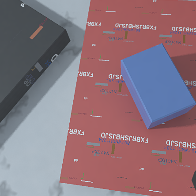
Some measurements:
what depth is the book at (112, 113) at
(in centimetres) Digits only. 22.1
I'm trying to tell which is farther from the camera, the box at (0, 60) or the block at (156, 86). box
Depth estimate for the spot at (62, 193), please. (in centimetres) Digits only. 21.6
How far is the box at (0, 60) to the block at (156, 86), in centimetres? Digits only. 16.0
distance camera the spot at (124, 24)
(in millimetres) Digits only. 250
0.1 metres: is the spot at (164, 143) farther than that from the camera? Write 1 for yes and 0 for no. 1
